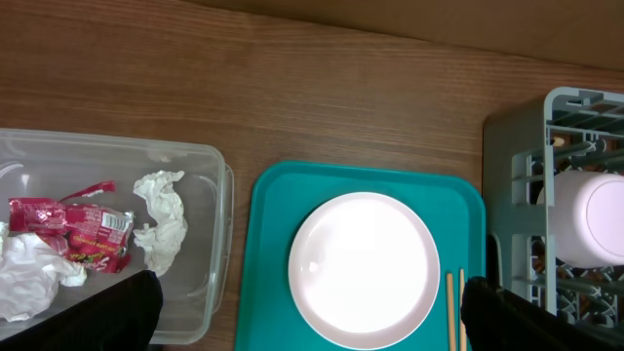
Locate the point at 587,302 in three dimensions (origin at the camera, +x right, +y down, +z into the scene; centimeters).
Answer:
(35.2, 16.2, 40.2)

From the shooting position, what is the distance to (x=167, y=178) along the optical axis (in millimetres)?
366

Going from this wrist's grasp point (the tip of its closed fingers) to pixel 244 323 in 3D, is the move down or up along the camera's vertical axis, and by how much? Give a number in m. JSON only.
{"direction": "down", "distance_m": 0.144}

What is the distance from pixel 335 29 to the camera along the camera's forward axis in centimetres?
45.3

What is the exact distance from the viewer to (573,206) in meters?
0.340

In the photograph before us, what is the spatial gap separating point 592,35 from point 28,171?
0.734m

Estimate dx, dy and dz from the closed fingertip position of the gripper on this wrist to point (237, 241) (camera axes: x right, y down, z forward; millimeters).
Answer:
(-94, 48, 305)

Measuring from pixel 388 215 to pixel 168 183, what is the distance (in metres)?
0.271

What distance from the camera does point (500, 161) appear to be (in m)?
0.406

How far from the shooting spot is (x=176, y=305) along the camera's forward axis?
0.379 meters

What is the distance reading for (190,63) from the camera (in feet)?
1.414

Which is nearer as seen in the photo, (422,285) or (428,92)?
(422,285)

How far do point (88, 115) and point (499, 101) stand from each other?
567 millimetres

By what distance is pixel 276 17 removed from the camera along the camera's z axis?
1.474 feet

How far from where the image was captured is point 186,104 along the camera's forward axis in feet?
1.385

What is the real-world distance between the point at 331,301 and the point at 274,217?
125 mm

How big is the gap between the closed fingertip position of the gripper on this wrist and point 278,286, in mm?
318

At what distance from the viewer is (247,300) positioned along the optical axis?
1.264ft

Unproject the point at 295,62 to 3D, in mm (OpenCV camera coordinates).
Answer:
(-24, -158, 442)

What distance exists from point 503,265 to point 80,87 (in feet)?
1.916

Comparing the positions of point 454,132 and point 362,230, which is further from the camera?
point 454,132

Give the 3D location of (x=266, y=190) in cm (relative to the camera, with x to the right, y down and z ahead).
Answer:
(-5.9, 1.9, 40.9)

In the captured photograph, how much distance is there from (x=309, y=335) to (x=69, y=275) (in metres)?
0.285

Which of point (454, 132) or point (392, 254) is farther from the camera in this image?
point (454, 132)

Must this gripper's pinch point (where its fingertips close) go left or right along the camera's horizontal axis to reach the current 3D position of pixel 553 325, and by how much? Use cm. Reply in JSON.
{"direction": "right", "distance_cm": 5.0}
